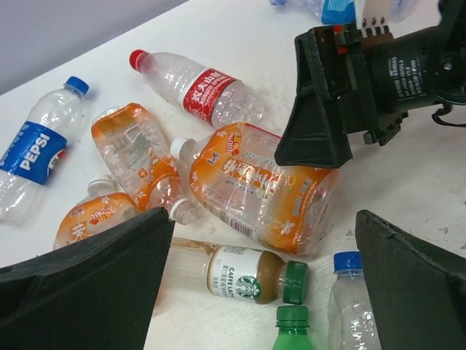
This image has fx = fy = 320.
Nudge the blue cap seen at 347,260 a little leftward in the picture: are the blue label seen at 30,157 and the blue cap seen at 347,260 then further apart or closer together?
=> Closer together
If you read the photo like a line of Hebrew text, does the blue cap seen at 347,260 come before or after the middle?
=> Before
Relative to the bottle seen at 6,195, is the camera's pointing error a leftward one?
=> No
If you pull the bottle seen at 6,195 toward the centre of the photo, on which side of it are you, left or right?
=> Right
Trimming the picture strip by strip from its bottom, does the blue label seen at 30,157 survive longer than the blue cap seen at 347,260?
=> Yes
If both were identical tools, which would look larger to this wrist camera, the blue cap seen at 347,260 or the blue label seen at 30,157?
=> The blue cap
